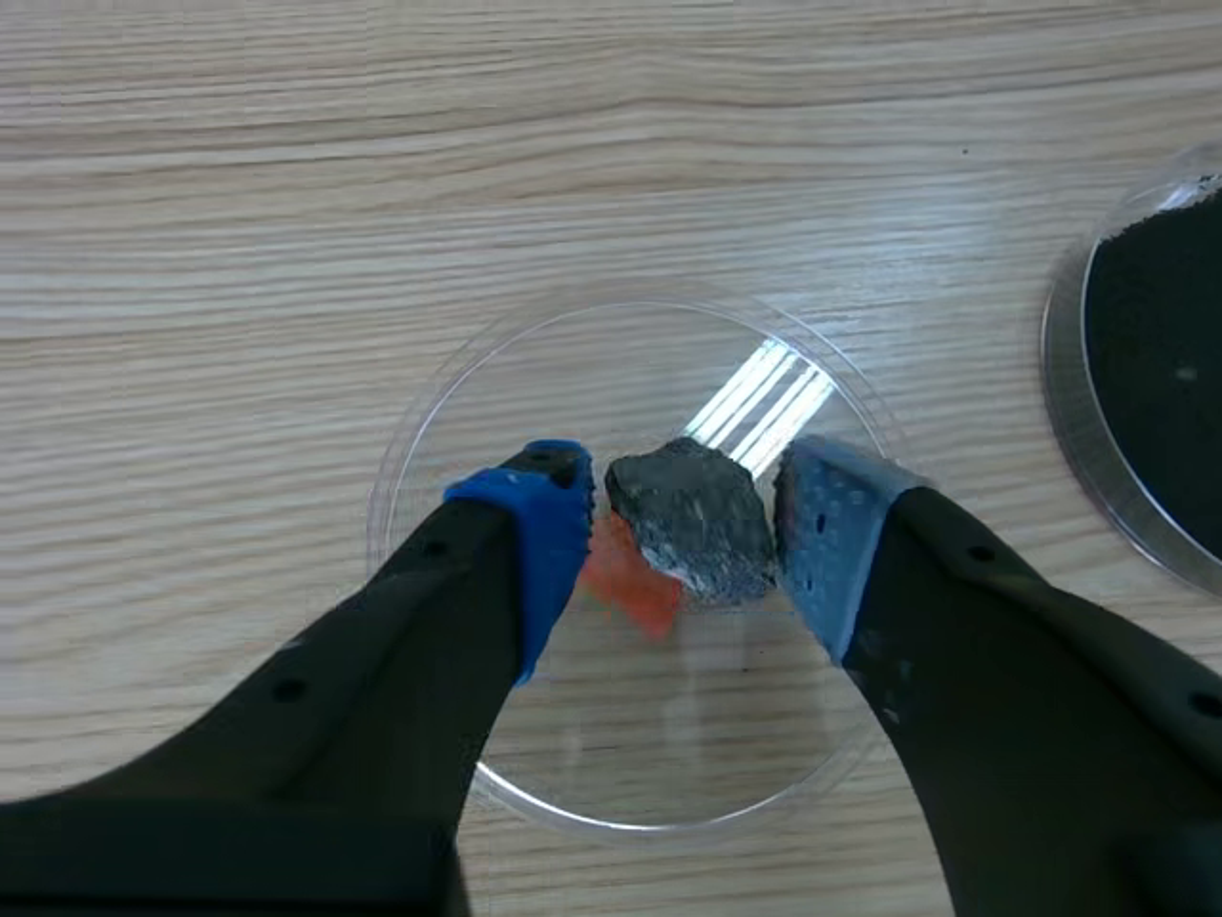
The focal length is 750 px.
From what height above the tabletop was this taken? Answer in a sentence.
The camera is at 13.1 cm.
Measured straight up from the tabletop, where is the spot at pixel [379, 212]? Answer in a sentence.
Its height is 0.0 cm.
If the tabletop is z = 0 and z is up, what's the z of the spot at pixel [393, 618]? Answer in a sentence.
Its height is 4.3 cm.
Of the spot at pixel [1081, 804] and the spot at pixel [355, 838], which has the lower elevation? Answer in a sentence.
It's the spot at pixel [1081, 804].
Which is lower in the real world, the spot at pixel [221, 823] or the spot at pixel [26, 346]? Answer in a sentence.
It's the spot at pixel [26, 346].
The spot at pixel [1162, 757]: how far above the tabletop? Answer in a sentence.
It's 6.2 cm up.
